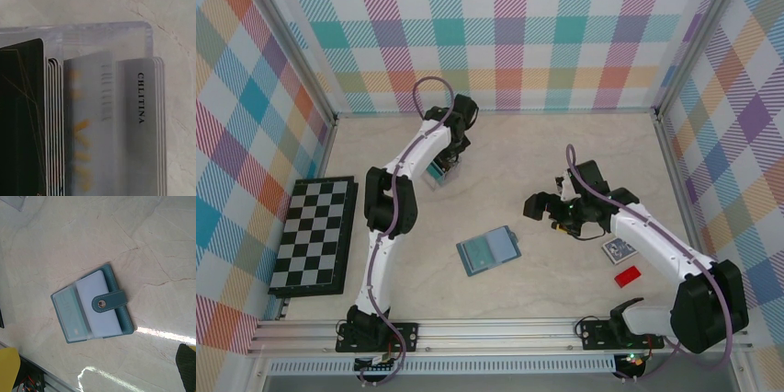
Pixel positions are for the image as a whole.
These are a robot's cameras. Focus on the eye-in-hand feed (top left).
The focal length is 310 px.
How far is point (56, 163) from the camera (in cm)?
11.0
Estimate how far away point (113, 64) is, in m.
0.110
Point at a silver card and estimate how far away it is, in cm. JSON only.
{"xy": [92, 144], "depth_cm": 11.4}
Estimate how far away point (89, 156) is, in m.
0.115
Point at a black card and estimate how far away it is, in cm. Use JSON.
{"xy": [9, 128], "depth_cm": 12.1}
